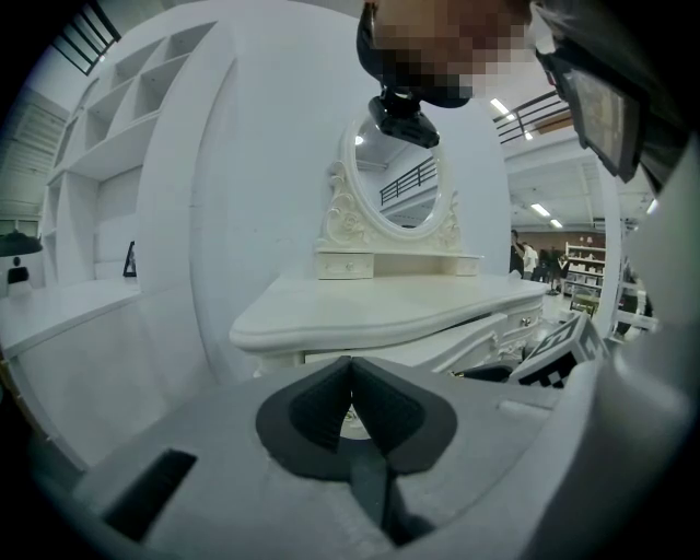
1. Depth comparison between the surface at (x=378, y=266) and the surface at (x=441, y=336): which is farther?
the surface at (x=378, y=266)
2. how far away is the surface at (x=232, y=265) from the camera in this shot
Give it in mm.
514 millimeters
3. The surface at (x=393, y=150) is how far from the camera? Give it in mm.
617 millimeters
